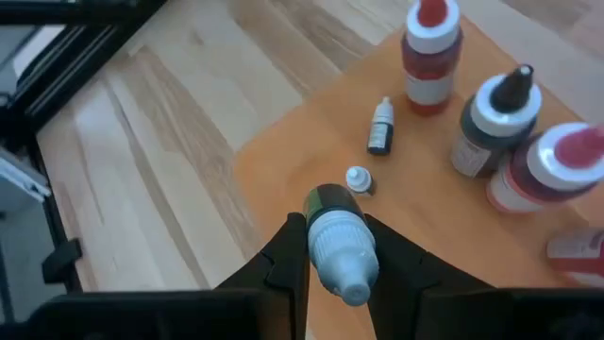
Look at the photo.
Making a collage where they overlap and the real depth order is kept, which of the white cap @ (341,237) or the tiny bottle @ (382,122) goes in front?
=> the white cap
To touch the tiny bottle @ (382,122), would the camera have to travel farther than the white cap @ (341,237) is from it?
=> yes
